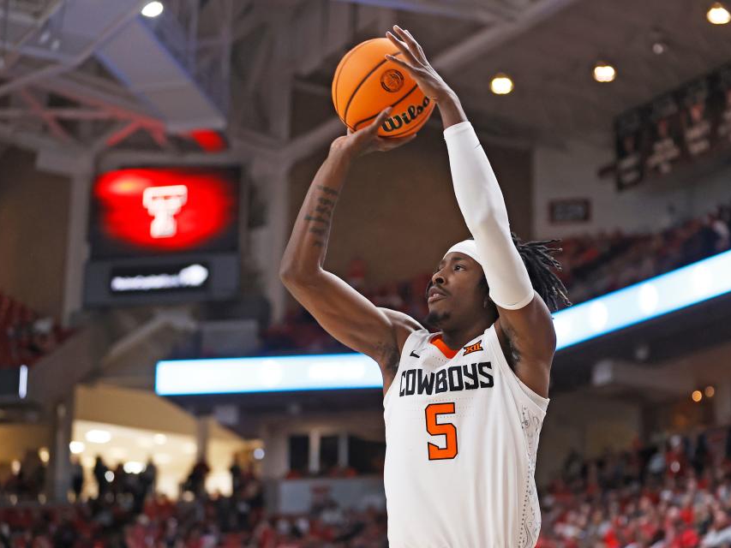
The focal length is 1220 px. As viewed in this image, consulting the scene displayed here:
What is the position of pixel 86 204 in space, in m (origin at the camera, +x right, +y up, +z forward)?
(-5.49, 1.38, 24.17)

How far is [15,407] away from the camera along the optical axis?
71.4 feet

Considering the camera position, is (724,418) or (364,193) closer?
(724,418)

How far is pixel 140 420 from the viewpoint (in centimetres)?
2675

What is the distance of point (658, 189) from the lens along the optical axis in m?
21.9

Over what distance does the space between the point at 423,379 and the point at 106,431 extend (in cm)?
2365

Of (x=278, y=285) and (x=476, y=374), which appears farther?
(x=278, y=285)

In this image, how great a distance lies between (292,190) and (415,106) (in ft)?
64.5

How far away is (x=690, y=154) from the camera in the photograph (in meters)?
19.7

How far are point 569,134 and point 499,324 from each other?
19.5 meters

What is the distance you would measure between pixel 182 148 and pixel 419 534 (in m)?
21.0

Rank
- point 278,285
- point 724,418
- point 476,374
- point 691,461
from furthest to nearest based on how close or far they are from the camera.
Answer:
1. point 278,285
2. point 724,418
3. point 691,461
4. point 476,374

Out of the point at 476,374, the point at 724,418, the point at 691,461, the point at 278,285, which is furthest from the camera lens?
the point at 278,285

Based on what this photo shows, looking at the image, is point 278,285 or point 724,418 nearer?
point 724,418

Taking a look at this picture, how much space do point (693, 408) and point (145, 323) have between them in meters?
10.5

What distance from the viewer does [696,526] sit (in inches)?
490

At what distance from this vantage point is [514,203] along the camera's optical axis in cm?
2343

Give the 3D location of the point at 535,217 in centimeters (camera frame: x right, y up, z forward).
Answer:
(324, 109, 2336)

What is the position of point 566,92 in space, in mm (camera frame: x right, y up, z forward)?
(3435, 3119, 20919)

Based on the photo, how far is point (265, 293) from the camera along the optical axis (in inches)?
912

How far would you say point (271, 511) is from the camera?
21987 millimetres

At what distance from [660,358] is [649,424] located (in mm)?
2488

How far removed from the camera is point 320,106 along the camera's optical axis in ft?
77.1
